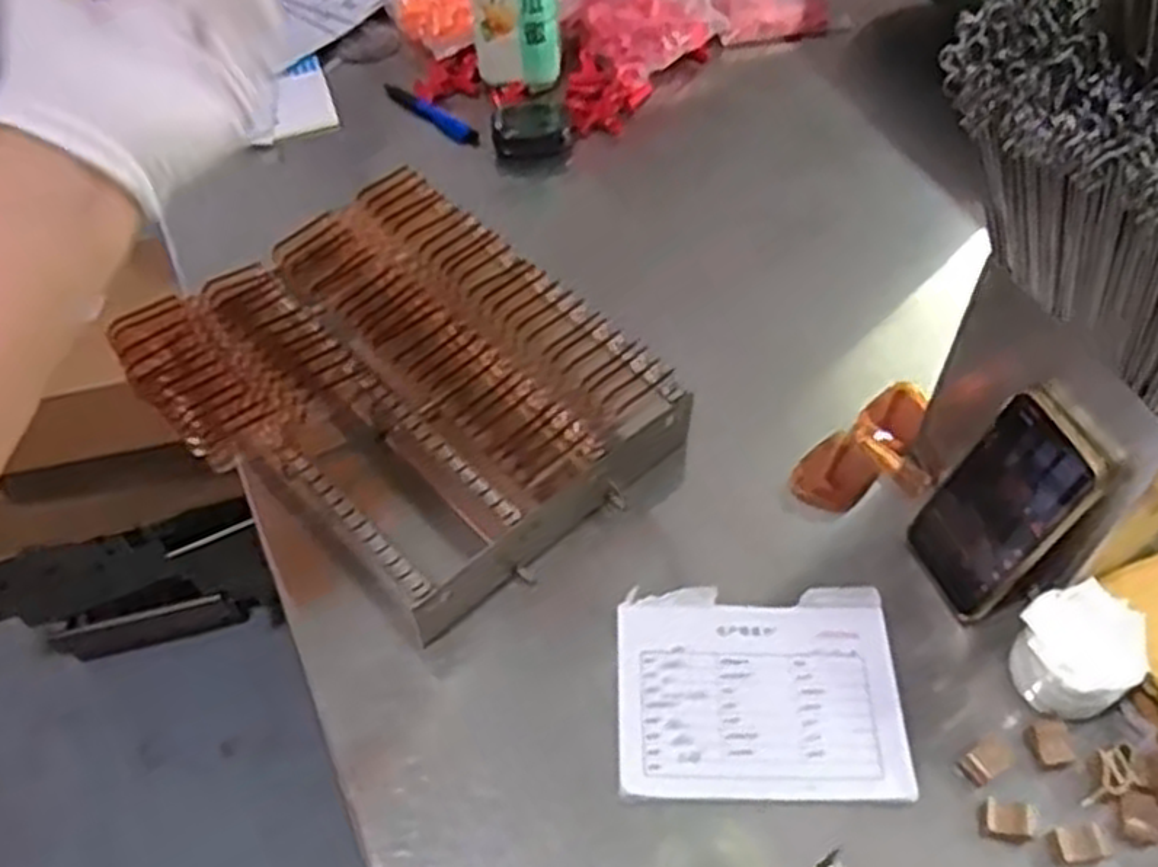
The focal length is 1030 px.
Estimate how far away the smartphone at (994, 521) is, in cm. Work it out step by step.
Edge pixels: (1077, 427), (930, 578)
Actual size across the line of sight ≈ 13.1 cm
Size in pixels = √((1077 − 930)² + (578 − 427)²) = 211 px
Distance = focal length × actual size / size in pixels = 1030 × 13.1 / 211 = 63.9 cm
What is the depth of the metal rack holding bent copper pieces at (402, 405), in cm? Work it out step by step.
Edge pixels: (109, 330), (691, 412)
Actual size across the line of sight ≈ 41.9 cm
Size in pixels = √((691 − 109)² + (412 − 330)²) = 588 px
Distance = focal length × actual size / size in pixels = 1030 × 41.9 / 588 = 73.4 cm
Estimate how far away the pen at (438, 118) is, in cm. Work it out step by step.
Edge pixels: (384, 85), (479, 143)
Actual size across the line of sight ≈ 10.7 cm
Size in pixels = √((479 − 384)² + (143 − 85)²) = 111 px
Distance = focal length × actual size / size in pixels = 1030 × 10.7 / 111 = 99.3 cm
